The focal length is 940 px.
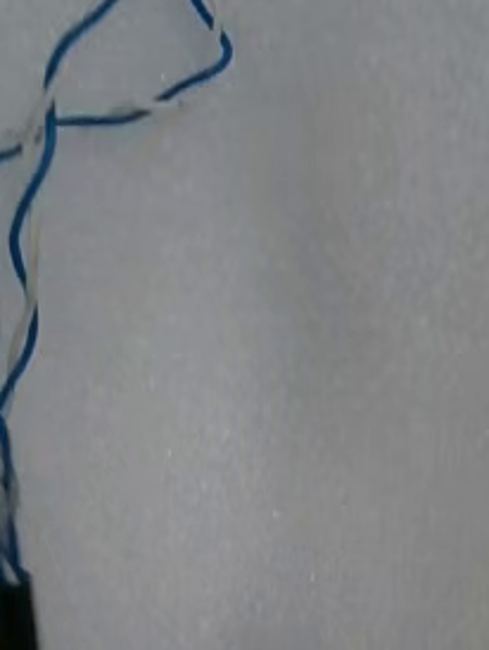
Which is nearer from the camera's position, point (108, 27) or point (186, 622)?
point (108, 27)

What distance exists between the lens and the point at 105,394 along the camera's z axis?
0.127 metres

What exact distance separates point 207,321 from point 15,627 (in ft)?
0.173

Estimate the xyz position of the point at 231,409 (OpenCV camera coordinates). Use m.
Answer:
(-0.002, 0.012, 0.131)

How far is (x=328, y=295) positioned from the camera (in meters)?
0.128

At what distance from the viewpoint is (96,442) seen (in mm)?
129

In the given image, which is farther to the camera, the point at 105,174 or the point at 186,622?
the point at 186,622

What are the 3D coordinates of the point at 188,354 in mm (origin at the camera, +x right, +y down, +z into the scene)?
(-7, 4, 127)

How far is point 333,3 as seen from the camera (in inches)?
4.61

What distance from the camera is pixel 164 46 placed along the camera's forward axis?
115mm

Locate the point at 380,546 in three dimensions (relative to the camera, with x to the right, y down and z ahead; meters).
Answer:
(0.021, 0.034, 0.142)

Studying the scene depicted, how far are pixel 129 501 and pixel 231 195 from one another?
4.5 centimetres

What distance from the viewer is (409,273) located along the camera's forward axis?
0.130 metres

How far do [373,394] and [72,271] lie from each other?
0.046 meters

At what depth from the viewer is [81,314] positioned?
0.404ft

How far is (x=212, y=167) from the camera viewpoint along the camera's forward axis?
12.0 cm

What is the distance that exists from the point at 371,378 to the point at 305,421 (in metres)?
0.011

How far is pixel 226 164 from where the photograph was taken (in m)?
0.121

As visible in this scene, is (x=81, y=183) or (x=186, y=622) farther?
(x=186, y=622)

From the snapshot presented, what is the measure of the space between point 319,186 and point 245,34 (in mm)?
21
